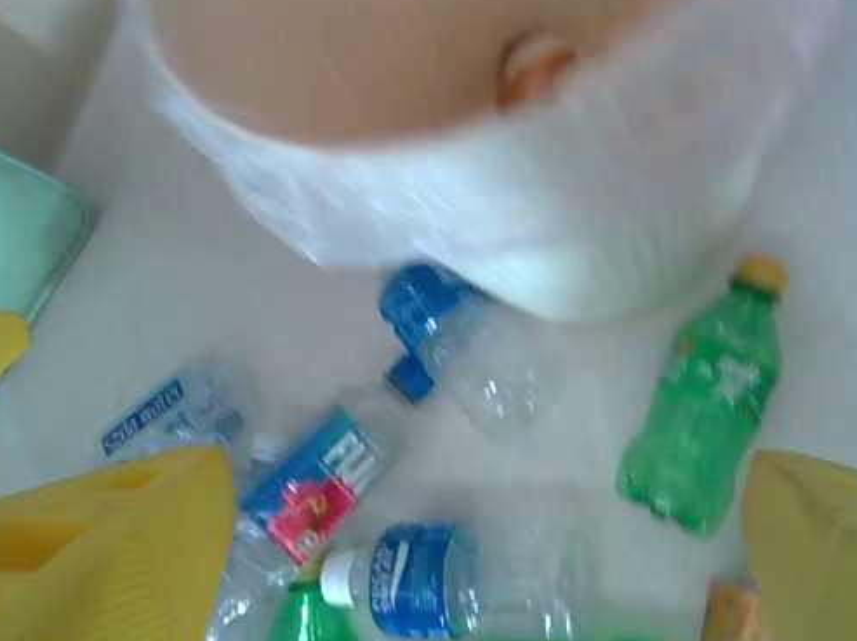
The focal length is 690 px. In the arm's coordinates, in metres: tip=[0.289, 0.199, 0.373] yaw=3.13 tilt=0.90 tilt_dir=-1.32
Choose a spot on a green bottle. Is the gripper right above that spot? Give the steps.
Green bottle: at (312, 627)
Spot straight below the gripper: (664, 512)
Error right in the picture ≈ -0.215 m
Error up in the picture ≈ -0.066 m
Picture right, in the arm's axes = (cos(yaw), sin(yaw)) = (cos(3.13), sin(3.13)) = (-1.000, 0.012)
Picture up, in the arm's axes = (-sin(yaw), cos(yaw)) = (-0.012, -1.000)
Move = error right * picture right + error up * picture up = -0.215 * (-1.000, 0.012) + (-0.066) * (-0.012, -1.000) = (0.216, 0.063) m
Target = tip + move = (0.289, 0.199) + (0.216, 0.063) = (0.505, 0.262) m
Distance to move = sqrt(0.216^2 + 0.063^2) = 0.225 m
Lined up (within 0.02 m)? 0.225 >= 0.02, so no
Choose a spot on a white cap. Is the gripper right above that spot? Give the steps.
White cap: at (338, 563)
Spot straight below the gripper: (664, 512)
Error right in the picture ≈ -0.198 m
Error up in the picture ≈ -0.029 m
Picture right, in the arm's axes = (cos(yaw), sin(yaw)) = (cos(3.13), sin(3.13)) = (-1.000, 0.012)
Picture up, in the arm's axes = (-sin(yaw), cos(yaw)) = (-0.012, -1.000)
Move = error right * picture right + error up * picture up = -0.198 * (-1.000, 0.012) + (-0.029) * (-0.012, -1.000) = (0.198, 0.027) m
Target = tip + move = (0.289, 0.199) + (0.198, 0.027) = (0.487, 0.226) m
Distance to move = sqrt(0.198^2 + 0.027^2) = 0.200 m
Lined up (within 0.02 m)? 0.200 >= 0.02, so no
